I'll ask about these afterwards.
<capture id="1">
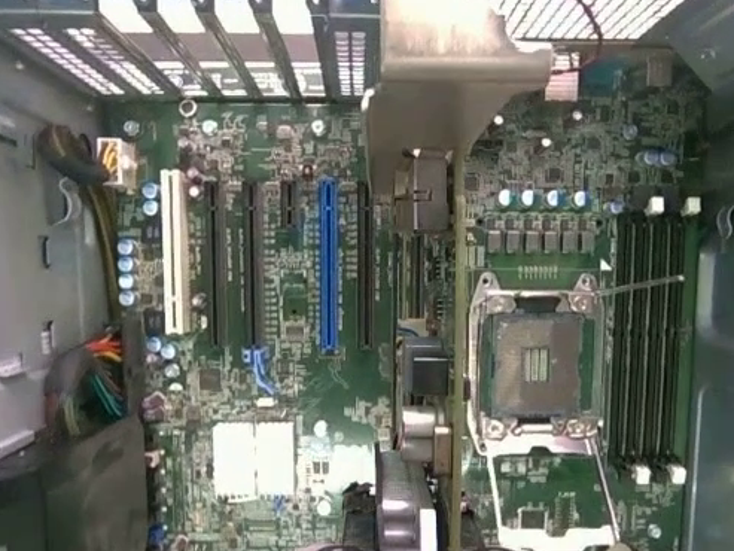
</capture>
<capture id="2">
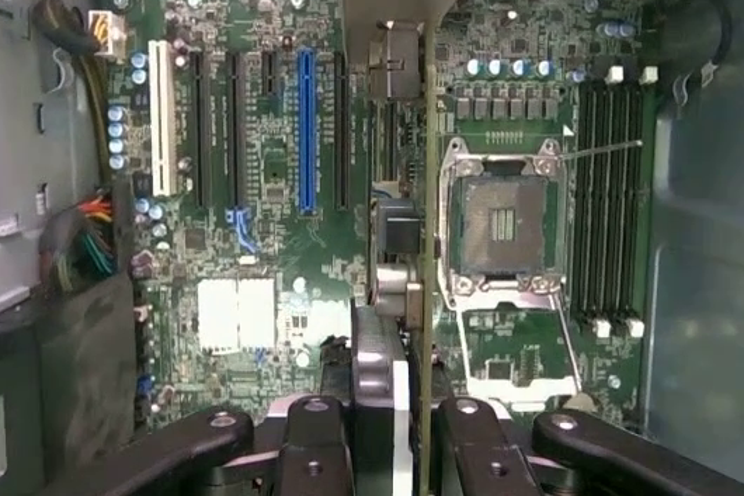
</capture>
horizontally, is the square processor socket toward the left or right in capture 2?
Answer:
Right.
